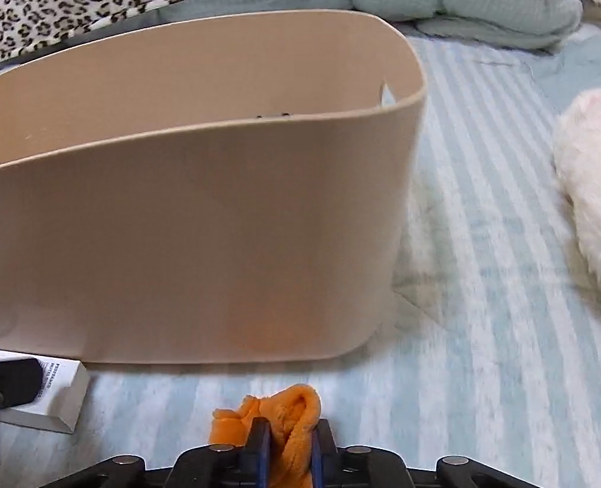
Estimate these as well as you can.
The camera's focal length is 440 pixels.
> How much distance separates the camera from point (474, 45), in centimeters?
It's roughly 60.4 cm from the lens.
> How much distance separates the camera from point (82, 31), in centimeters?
It's roughly 61.0 cm from the lens.
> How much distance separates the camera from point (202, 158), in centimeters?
It's roughly 11.1 cm from the lens.
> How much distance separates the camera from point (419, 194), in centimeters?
It's roughly 27.9 cm from the lens.
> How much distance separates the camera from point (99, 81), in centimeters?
It's roughly 28.2 cm from the lens.
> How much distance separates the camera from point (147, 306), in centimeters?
It's roughly 15.1 cm from the lens.
